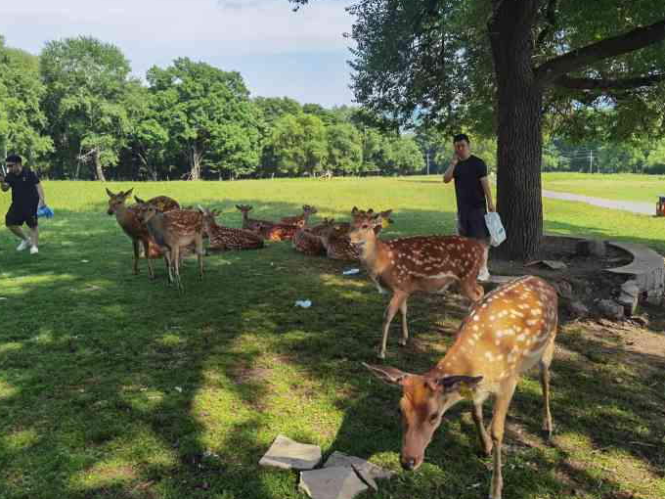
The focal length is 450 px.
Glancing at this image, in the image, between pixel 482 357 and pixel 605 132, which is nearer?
pixel 482 357

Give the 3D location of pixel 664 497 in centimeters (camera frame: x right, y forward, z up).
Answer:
(223, 305, -167)

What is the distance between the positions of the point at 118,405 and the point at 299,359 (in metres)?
1.87

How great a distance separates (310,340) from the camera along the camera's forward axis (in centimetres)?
569

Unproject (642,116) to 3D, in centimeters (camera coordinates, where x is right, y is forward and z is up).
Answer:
(762, 1117, 326)

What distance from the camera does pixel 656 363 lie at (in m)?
5.10

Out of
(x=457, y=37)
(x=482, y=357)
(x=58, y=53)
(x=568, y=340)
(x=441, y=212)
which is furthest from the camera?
(x=58, y=53)

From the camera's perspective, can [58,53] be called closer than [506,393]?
No

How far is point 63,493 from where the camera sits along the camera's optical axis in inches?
119

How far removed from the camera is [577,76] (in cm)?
1123

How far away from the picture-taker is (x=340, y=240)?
34.2ft

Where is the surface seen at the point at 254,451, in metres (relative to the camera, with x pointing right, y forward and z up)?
(-0.60, 3.49, -1.55)

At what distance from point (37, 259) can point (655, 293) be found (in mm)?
12129

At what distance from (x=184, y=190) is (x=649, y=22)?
24.7 m

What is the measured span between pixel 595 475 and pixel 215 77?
65.8 m

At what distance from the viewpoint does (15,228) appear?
35.4 ft

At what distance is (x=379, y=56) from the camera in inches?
452

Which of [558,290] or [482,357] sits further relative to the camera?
[558,290]

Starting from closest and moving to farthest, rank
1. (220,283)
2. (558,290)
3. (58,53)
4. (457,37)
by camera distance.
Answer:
1. (558,290)
2. (220,283)
3. (457,37)
4. (58,53)

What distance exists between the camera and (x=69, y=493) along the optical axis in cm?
302

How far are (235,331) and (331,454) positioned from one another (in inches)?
113

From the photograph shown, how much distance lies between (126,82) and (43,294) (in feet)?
191

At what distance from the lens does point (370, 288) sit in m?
8.08
